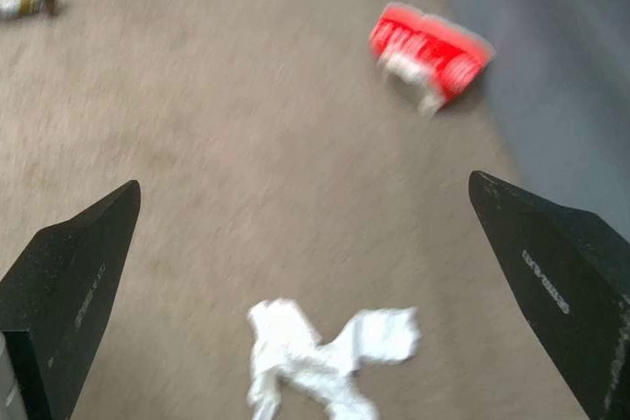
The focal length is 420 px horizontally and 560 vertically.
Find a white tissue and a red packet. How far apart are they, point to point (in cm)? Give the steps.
White tissue: at (288, 352), depth ≈ 39.1 cm
Red packet: at (431, 52), depth ≈ 60.4 cm
Gap in the image plane ≈ 33.9 cm
Depth gap = 60.4 − 39.1 = 21.3 cm
Straight-line distance = √(gap in the image plane² + depth gap²) = √(33.9² + 21.3²) = 40.0 cm
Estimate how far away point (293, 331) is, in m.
0.402
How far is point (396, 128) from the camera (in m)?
0.558
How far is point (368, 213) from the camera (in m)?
0.481
